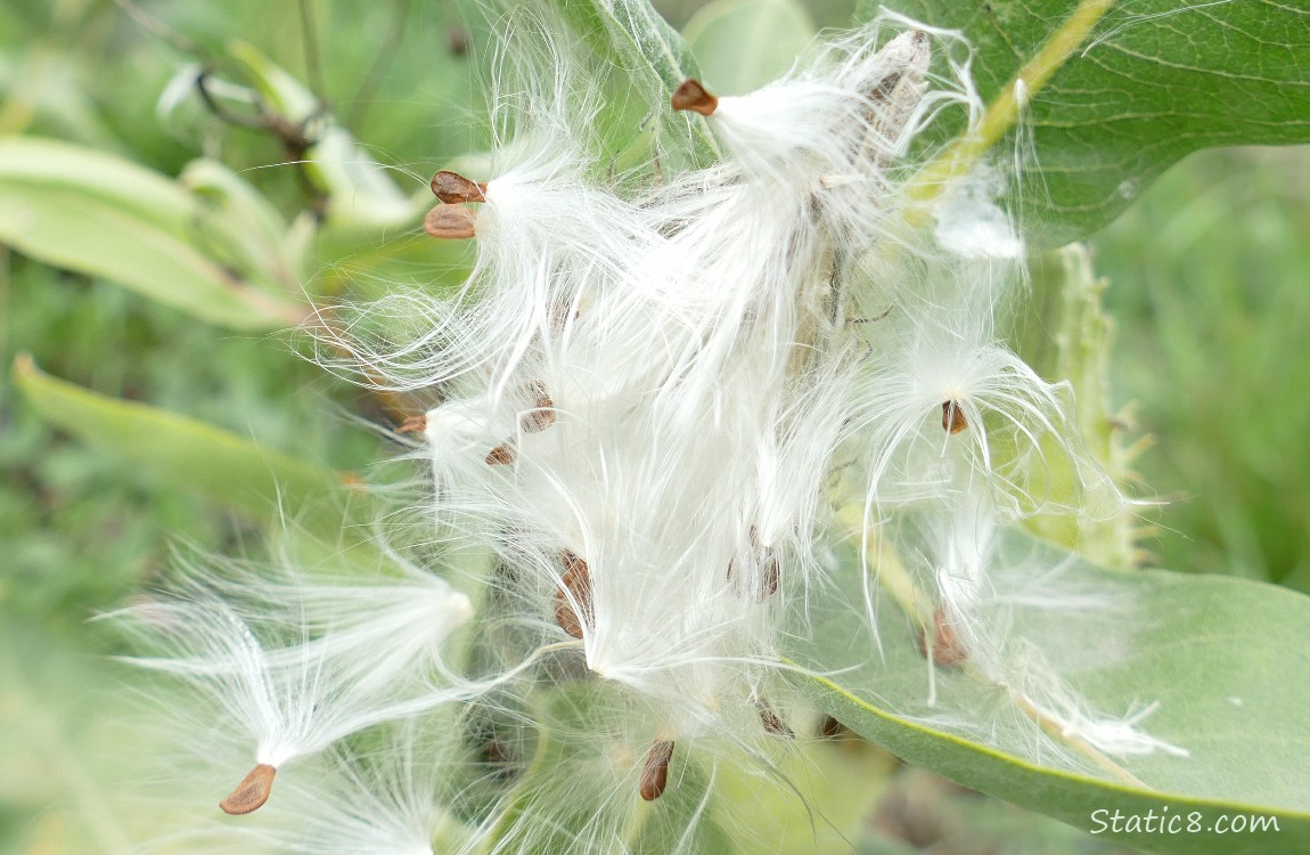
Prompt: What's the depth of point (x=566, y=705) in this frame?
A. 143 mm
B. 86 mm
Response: A

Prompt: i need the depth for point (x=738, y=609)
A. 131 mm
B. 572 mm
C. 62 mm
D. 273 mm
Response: A

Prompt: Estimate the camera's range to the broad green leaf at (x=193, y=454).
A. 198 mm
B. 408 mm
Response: A

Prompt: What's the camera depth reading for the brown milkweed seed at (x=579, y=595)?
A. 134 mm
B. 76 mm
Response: A

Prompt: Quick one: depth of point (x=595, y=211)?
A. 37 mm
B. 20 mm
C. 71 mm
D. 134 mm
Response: D

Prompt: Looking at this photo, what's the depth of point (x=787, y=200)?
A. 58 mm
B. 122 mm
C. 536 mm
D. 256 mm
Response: B

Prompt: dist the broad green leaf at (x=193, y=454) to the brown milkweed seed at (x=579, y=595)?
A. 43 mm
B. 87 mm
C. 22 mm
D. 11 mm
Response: B

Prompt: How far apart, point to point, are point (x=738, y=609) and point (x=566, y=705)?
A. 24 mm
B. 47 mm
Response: A

